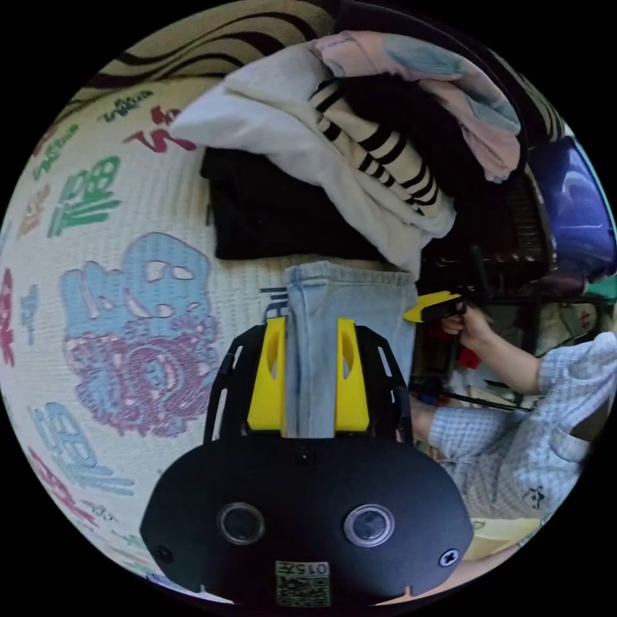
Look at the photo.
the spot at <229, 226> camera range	12.3 cm
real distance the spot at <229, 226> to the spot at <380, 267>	22.7 cm
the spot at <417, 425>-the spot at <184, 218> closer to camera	the spot at <184, 218>
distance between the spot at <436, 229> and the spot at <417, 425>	55.0 cm
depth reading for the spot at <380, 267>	26.6 cm
